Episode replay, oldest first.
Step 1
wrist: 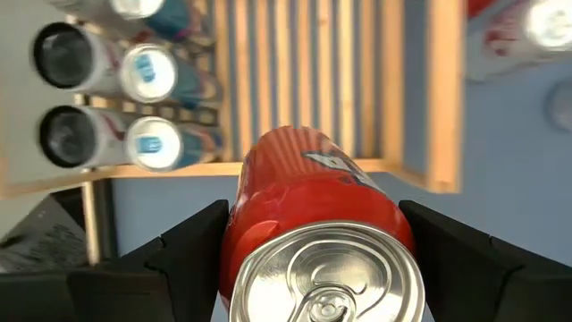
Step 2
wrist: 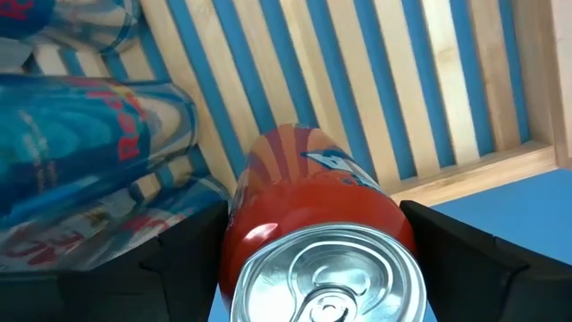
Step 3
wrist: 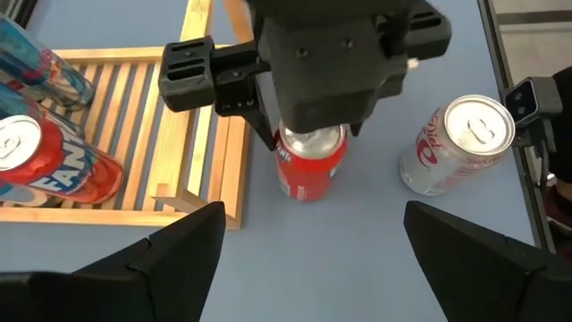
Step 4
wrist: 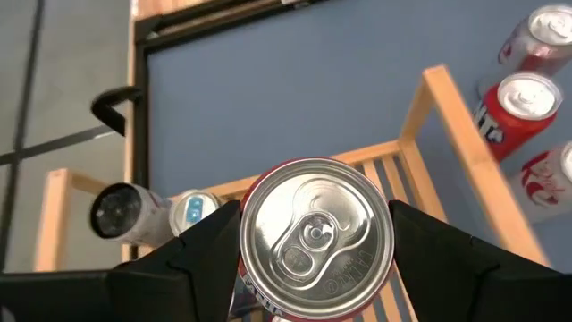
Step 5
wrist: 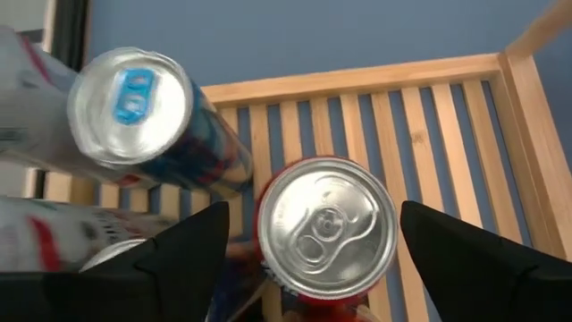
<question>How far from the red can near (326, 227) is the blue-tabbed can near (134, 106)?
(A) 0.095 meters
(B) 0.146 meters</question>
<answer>A</answer>
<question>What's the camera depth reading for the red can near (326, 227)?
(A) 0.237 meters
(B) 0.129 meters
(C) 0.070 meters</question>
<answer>B</answer>
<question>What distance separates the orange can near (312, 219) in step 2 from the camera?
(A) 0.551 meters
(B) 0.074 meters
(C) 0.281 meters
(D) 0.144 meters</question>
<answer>B</answer>
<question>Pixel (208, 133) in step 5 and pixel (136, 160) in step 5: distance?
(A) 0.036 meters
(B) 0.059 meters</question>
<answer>A</answer>
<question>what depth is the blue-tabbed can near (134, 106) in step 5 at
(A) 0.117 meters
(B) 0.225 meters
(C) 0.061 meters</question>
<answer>A</answer>
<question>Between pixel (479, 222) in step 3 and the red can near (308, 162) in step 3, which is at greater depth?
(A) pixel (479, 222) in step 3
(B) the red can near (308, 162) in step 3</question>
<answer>A</answer>
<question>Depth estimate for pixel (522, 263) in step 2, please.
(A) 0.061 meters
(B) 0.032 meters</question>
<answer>A</answer>
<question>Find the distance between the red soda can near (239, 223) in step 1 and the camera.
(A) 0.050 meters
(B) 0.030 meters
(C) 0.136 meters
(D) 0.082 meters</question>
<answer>D</answer>
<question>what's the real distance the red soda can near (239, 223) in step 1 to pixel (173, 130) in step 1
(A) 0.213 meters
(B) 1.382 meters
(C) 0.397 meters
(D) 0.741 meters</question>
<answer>A</answer>
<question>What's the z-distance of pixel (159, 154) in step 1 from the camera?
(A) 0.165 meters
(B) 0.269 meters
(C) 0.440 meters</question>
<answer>B</answer>
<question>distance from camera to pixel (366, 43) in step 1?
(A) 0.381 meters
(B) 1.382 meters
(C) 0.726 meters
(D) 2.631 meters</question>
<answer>A</answer>
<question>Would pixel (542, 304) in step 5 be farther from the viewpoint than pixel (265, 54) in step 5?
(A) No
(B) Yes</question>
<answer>A</answer>
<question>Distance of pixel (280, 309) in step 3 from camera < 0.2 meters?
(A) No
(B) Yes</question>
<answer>A</answer>
